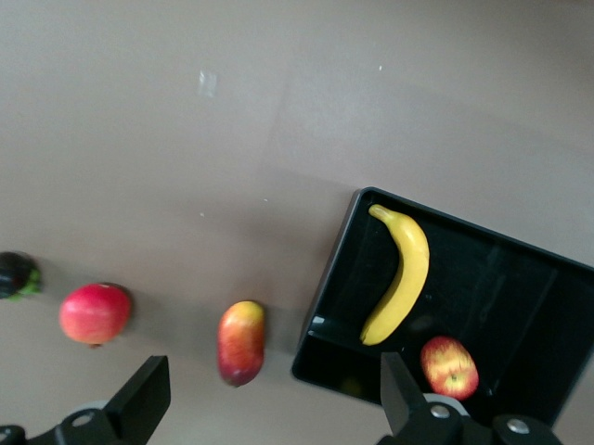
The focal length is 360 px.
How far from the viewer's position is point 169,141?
0.47 metres

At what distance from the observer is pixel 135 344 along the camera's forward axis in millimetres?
529

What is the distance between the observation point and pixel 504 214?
0.48 meters

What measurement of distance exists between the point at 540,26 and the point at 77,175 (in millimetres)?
613

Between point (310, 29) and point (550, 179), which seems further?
point (550, 179)

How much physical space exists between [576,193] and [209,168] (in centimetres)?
48.3

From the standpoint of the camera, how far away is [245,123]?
0.46 metres

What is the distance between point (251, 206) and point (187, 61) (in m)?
0.20

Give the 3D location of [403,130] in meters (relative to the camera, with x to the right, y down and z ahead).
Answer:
(0.131, -0.123, 0.456)

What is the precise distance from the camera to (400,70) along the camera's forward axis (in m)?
0.44

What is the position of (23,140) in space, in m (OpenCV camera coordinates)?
(-0.364, -0.114, 0.470)

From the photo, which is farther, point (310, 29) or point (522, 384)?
point (522, 384)

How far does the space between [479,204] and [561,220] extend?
114 mm

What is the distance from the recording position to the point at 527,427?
3.66 inches

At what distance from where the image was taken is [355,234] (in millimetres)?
485

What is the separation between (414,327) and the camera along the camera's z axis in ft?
1.68

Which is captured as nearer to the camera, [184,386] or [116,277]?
[116,277]

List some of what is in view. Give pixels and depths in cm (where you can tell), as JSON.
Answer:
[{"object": "apple", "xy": [450, 368], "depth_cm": 45.2}, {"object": "small dark fruit", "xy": [18, 275], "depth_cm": 47.1}, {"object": "mango", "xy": [241, 341], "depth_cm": 46.8}, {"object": "red pomegranate", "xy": [94, 313], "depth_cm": 45.1}, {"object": "banana", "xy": [401, 273], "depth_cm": 46.1}, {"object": "box", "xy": [330, 283]}]
